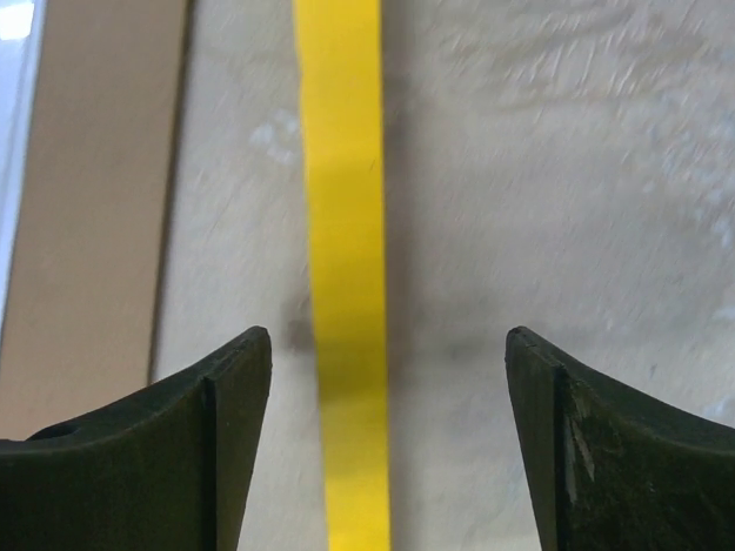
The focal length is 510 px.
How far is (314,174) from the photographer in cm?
13.6

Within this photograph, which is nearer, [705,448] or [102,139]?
[705,448]

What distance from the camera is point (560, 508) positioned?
0.328 feet

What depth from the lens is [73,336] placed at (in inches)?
6.49

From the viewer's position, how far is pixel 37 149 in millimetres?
150

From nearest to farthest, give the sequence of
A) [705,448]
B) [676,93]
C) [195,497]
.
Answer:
[705,448] → [195,497] → [676,93]

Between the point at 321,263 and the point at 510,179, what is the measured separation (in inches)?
2.39

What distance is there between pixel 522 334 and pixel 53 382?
0.149 meters

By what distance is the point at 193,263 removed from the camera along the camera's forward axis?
0.159 metres

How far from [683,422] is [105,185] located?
0.156 meters

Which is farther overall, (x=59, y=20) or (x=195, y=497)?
(x=59, y=20)

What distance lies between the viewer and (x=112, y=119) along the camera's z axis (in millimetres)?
148

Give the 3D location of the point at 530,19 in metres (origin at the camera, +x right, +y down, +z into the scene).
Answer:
(0.044, -0.070, 0.137)

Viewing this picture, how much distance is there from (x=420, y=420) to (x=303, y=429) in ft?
0.130

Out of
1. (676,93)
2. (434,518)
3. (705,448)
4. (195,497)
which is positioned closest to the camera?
(705,448)

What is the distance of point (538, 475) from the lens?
11.6 centimetres

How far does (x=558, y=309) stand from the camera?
15.9 cm

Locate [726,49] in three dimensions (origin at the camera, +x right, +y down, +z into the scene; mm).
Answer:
(100, -63, 136)

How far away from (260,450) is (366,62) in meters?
0.128

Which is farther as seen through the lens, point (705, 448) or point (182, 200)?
point (182, 200)

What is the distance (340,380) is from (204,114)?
3.37 inches

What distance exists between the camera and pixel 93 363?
6.60 inches

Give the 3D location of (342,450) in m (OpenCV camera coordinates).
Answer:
(-0.008, 0.055, 0.159)
